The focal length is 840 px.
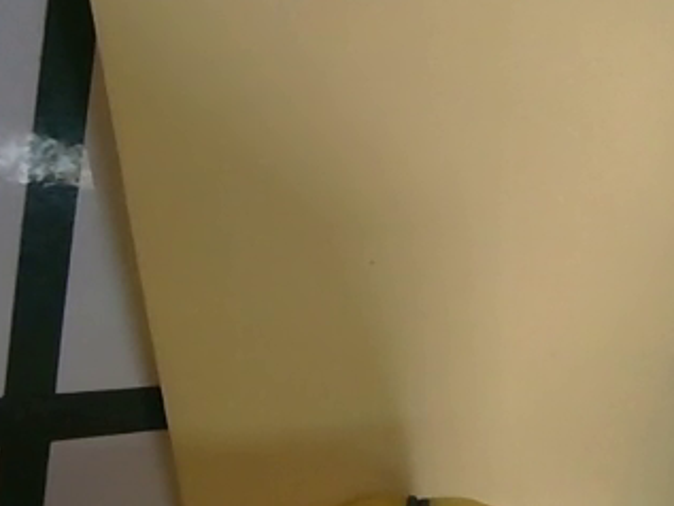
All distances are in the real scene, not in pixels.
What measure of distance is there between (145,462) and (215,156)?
0.090 feet

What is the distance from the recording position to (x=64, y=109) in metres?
0.066

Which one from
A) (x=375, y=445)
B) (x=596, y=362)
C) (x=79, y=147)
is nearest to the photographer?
(x=79, y=147)

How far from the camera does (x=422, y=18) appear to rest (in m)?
0.085

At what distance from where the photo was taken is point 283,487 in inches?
3.32

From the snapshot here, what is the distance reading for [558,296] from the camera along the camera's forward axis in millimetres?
105

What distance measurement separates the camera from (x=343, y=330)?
8.6cm

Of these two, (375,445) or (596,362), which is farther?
(596,362)

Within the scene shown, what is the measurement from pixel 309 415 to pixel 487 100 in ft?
0.128

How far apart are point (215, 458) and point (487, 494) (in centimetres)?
4.0

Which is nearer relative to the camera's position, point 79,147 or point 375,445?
point 79,147

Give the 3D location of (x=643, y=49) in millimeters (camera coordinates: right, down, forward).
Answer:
(41, -27, 108)

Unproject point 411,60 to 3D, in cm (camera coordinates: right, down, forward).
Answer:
(0.8, -2.0, 8.5)

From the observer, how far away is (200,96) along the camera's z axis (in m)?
0.072

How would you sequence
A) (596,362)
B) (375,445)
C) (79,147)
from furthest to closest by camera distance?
1. (596,362)
2. (375,445)
3. (79,147)

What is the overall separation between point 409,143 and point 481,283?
2.0 centimetres

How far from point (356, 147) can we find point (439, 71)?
13 mm

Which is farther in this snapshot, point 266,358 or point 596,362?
point 596,362

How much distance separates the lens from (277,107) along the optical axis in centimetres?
7.7

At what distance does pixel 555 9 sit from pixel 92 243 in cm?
6.0

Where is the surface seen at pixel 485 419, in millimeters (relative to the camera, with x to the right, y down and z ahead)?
(18, 20, 101)

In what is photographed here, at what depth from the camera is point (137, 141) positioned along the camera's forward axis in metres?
0.070

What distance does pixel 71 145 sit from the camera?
0.220ft
